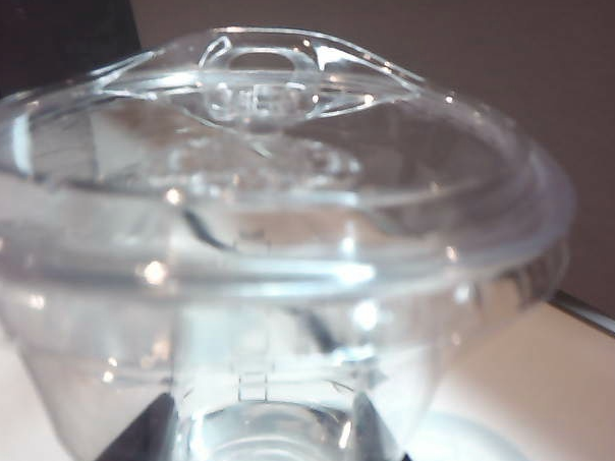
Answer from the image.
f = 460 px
pixel column 9, row 35 vs pixel column 552, row 130 nearer: Pixel column 552, row 130
d(pixel column 602, row 315, pixel column 9, row 35): 2.79 meters
depth order pixel column 561, row 334 vs pixel column 467, row 409 - farther: Pixel column 561, row 334
pixel column 496, row 401 distance from viewpoint: 0.25 meters
pixel column 492, row 20 observed depth: 0.26 meters
pixel column 561, row 334–pixel column 496, row 401 distance: 0.07 meters
distance pixel column 552, row 130 to pixel column 467, row 409: 0.16 meters
camera range to pixel column 602, row 315: 0.30 meters
